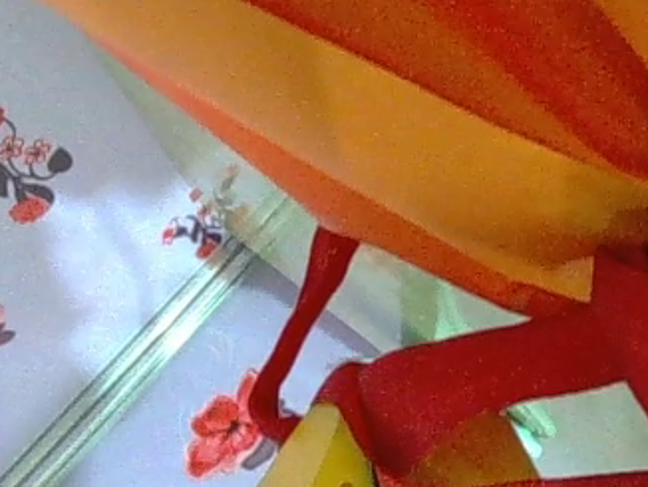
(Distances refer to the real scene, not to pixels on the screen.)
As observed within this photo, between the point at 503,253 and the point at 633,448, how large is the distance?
31.8 centimetres

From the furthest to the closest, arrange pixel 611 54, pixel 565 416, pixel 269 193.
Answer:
pixel 269 193 > pixel 565 416 > pixel 611 54

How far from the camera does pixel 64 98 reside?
554 mm

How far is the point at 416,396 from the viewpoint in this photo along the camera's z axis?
0.370ft

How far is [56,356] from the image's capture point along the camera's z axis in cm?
73.6

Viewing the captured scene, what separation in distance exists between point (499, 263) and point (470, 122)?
0.030 metres

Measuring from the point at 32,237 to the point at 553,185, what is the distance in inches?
22.77

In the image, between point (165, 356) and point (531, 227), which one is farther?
point (165, 356)

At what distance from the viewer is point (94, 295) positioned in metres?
0.718

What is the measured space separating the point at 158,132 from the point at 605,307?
548mm

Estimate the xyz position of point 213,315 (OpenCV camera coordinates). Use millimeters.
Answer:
(-113, 75, 845)

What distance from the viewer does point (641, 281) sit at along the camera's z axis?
92 millimetres

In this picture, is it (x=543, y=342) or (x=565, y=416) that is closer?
(x=543, y=342)

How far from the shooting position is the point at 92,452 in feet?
2.660

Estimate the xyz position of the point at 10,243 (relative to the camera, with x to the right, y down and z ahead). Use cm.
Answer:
(-22.5, 0.0, 60.3)

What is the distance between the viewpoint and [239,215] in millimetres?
663

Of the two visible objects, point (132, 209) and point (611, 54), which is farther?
point (132, 209)

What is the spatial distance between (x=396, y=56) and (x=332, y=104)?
1.2 cm

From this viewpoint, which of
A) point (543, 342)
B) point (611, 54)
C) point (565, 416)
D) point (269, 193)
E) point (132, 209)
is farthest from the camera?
point (132, 209)

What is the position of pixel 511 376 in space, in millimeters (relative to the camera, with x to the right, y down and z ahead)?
(26, 19, 107)

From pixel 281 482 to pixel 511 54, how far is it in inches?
2.85

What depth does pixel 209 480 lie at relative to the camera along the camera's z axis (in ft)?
2.565

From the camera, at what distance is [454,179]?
0.321ft
